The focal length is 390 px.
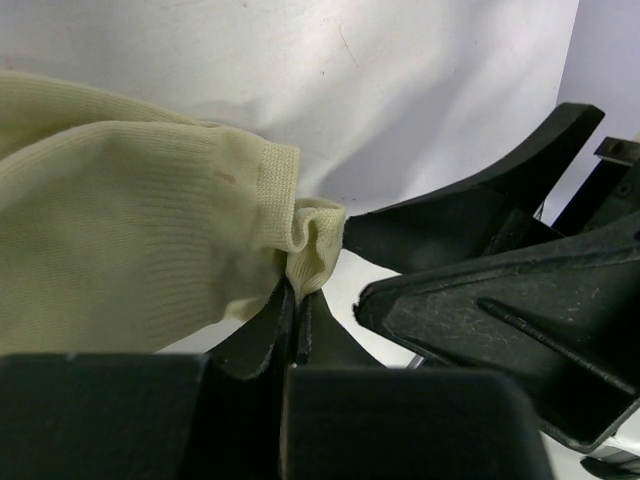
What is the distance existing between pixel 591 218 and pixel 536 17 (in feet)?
0.834

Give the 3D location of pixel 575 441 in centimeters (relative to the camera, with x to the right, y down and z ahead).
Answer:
(7.5, 5.8, 11.3)

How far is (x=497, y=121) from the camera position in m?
0.329

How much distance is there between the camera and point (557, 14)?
356mm

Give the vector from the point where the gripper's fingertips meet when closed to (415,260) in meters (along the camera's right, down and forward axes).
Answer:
(0.050, -0.010, 0.028)

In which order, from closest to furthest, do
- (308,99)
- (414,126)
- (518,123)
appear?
(308,99)
(414,126)
(518,123)

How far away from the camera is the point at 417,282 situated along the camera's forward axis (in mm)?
111

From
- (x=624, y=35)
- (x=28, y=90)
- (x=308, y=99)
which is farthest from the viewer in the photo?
(x=624, y=35)

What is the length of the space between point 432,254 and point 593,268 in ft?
0.247

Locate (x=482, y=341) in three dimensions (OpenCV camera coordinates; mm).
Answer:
(49, 29, 116)

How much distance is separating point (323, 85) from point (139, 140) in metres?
0.085

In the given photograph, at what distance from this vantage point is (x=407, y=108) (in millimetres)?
216

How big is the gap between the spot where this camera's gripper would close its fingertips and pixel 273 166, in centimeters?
4.9

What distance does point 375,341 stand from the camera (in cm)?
29.0

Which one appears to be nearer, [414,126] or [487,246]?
[487,246]

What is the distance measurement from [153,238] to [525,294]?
0.109m

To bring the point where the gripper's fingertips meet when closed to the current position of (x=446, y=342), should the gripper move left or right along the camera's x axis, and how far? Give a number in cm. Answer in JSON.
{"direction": "right", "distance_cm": 4.4}

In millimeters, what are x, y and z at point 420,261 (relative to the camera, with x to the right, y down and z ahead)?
(46, 9, 178)

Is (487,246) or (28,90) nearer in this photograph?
(28,90)

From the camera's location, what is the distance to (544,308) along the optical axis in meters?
0.111

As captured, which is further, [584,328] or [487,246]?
[487,246]

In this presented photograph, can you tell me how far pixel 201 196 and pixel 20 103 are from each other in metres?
0.049

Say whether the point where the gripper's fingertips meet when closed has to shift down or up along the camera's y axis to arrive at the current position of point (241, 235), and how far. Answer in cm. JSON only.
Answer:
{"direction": "up", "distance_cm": 2.0}

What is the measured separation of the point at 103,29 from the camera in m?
0.097

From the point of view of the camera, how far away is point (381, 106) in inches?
7.76

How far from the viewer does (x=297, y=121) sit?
15.7cm

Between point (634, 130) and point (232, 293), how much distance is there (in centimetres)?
55.1
